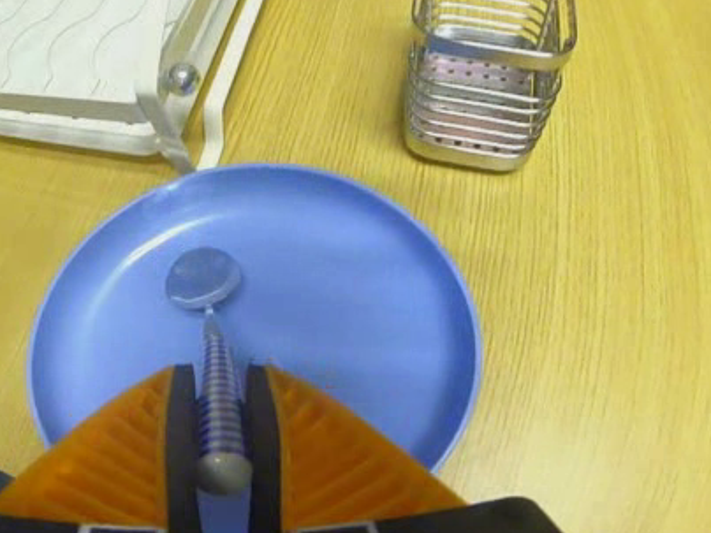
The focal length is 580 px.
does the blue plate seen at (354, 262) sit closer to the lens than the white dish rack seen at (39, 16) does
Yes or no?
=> Yes.
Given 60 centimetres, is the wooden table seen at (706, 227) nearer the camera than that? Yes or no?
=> Yes.
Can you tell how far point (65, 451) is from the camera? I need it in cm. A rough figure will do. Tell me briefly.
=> The range from the camera to point (65, 451) is 10 centimetres.
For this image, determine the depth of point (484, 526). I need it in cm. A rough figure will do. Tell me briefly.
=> From the lens, point (484, 526) is about 8 centimetres away.
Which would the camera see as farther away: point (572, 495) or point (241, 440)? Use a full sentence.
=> Of the pair point (572, 495) and point (241, 440), the one farther out is point (572, 495).
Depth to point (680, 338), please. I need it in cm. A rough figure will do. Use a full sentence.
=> From where the picture was taken, point (680, 338) is about 24 centimetres away.
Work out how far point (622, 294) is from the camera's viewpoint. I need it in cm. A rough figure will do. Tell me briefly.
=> The depth at point (622, 294) is 25 centimetres.
